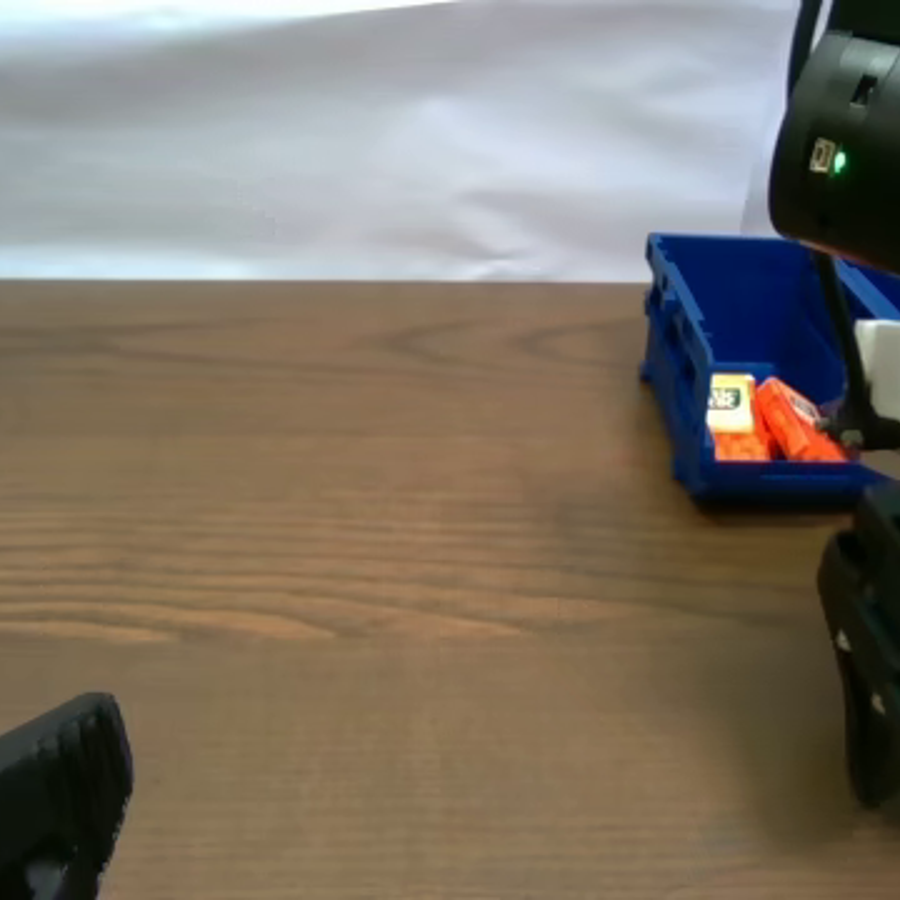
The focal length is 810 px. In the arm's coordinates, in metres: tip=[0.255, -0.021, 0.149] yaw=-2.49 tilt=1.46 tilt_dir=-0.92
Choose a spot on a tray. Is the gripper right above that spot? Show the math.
Tray: pixel (683, 411)
Spot straight below the gripper: below the picture
Gap right in the picture ~ 0.075 m
Gap up in the picture ~ 0.283 m
Picture right, in the arm's axes = (cos(yaw), sin(yaw)) = (cos(-2.49), sin(-2.49)) = (-0.795, -0.606)
Picture up, in the arm's axes = (-sin(yaw), cos(yaw)) = (0.606, -0.795)
Move = gap right * picture right + gap up * picture up = 0.075 * (-0.795, -0.606) + 0.283 * (0.606, -0.795) = (0.112, -0.270) m
Target = tip + move = (0.255, -0.021) + (0.112, -0.270) = (0.367, -0.291) m
Distance to move = sqrt(0.112**2 + (-0.270)**2) = 0.292 m
Lined up (within 0.02 m)? 0.292 >= 0.02, so no
